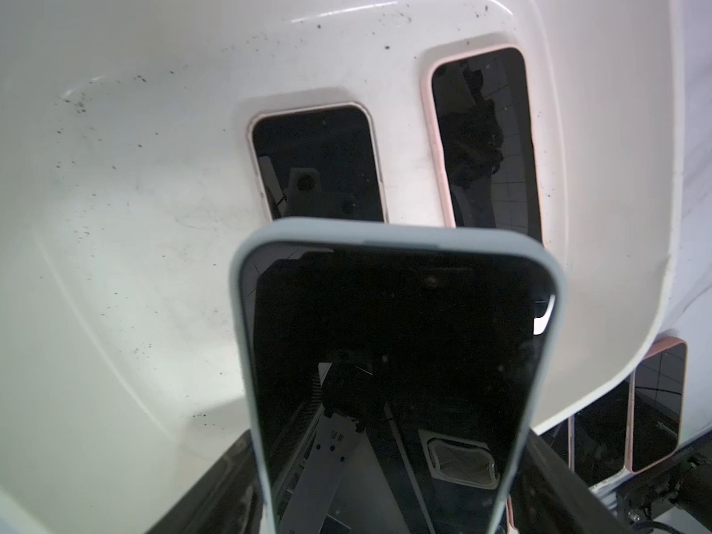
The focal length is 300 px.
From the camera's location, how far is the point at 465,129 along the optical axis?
0.19 metres

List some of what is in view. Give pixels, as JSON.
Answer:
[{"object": "phone", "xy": [399, 361]}]

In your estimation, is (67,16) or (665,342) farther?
(665,342)

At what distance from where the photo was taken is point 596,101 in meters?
0.18

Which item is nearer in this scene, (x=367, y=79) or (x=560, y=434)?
(x=367, y=79)

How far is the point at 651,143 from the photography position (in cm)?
16.3

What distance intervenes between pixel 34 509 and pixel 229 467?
12.6 centimetres

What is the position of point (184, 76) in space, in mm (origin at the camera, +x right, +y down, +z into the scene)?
(-92, -96, 168)

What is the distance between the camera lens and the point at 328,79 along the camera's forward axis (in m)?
0.18

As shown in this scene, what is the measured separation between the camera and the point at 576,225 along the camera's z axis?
0.720ft

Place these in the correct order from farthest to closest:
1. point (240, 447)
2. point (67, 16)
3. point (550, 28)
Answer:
point (550, 28) → point (67, 16) → point (240, 447)

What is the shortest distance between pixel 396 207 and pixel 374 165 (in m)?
0.03

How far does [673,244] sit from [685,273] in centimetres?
18.5

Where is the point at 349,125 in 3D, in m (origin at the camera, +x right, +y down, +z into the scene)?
(-0.003, -0.080, 0.182)

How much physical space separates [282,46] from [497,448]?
0.668 feet

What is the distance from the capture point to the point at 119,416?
183mm

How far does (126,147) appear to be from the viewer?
0.17m

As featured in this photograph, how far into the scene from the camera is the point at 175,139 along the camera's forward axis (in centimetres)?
17.4
